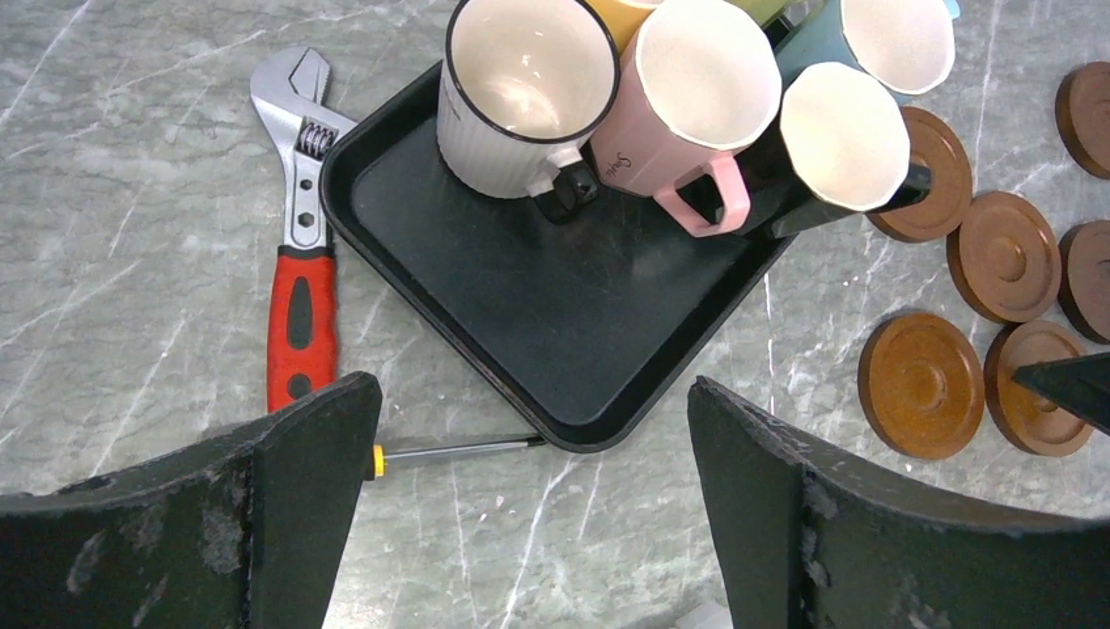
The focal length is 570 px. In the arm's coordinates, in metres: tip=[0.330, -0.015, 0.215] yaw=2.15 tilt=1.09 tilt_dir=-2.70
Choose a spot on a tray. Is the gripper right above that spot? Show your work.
Tray: pixel (580, 308)
Going straight down, the gripper lands at: (456, 406)
Gap right in the picture ≈ 0.077 m
Gap up in the picture ≈ 0.064 m
Picture right, in the arm's axes = (cos(yaw), sin(yaw)) = (cos(2.15), sin(2.15)) = (-0.547, 0.837)
Picture up, in the arm's axes = (-sin(yaw), cos(yaw)) = (-0.837, -0.547)
Move = gap right · picture right + gap up · picture up = 0.077 · (-0.547, 0.837) + 0.064 · (-0.837, -0.547) = (-0.096, 0.029) m
Target = tip + move = (0.330, -0.015) + (-0.096, 0.029) = (0.234, 0.014) m
Distance to move = √((-0.096)² + 0.029²) = 0.100 m
Lined up (within 0.02 m)? 0.100 ≥ 0.02, so no
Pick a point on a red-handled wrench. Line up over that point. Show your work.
Red-handled wrench: pixel (306, 127)
Going straight down, the gripper lands at: (456, 406)
Gap right in the picture ≈ -0.095 m
Gap up in the picture ≈ 0.158 m
Picture right, in the arm's axes = (cos(yaw), sin(yaw)) = (cos(2.15), sin(2.15)) = (-0.547, 0.837)
Picture up, in the arm's axes = (-sin(yaw), cos(yaw)) = (-0.837, -0.547)
Move = gap right · picture right + gap up · picture up = -0.095 · (-0.547, 0.837) + 0.158 · (-0.837, -0.547) = (-0.080, -0.166) m
Target = tip + move = (0.330, -0.015) + (-0.080, -0.166) = (0.250, -0.181) m
Distance to move = √((-0.080)² + (-0.166)²) = 0.184 m
Lined up before the move (within 0.02 m)? 0.184 ≥ 0.02, so no
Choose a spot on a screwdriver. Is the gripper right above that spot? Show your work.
Screwdriver: pixel (449, 452)
Going straight down, the gripper lands at: (456, 406)
Gap right in the picture ≈ -0.003 m
Gap up in the picture ≈ -0.027 m
Picture right, in the arm's axes = (cos(yaw), sin(yaw)) = (cos(2.15), sin(2.15)) = (-0.547, 0.837)
Picture up, in the arm's axes = (-sin(yaw), cos(yaw)) = (-0.837, -0.547)
Move = gap right · picture right + gap up · picture up = -0.003 · (-0.547, 0.837) + (-0.027) · (-0.837, -0.547) = (0.024, 0.012) m
Target = tip + move = (0.330, -0.015) + (0.024, 0.012) = (0.354, -0.003) m
Distance to move = √(0.024² + 0.012²) = 0.027 m
Lined up (within 0.02 m)? 0.027 ≥ 0.02, so no
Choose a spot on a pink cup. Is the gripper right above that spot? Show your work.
Pink cup: pixel (699, 95)
Going straight down, the gripper lands at: (456, 406)
Gap right in the picture ≈ 0.110 m
Gap up in the picture ≈ 0.163 m
Picture right, in the arm's axes = (cos(yaw), sin(yaw)) = (cos(2.15), sin(2.15)) = (-0.547, 0.837)
Picture up, in the arm's axes = (-sin(yaw), cos(yaw)) = (-0.837, -0.547)
Move = gap right · picture right + gap up · picture up = 0.110 · (-0.547, 0.837) + 0.163 · (-0.837, -0.547) = (-0.197, 0.003) m
Target = tip + move = (0.330, -0.015) + (-0.197, 0.003) = (0.133, -0.012) m
Distance to move = √((-0.197)² + 0.003²) = 0.197 m
Lined up (within 0.02 m)? 0.197 ≥ 0.02, so no
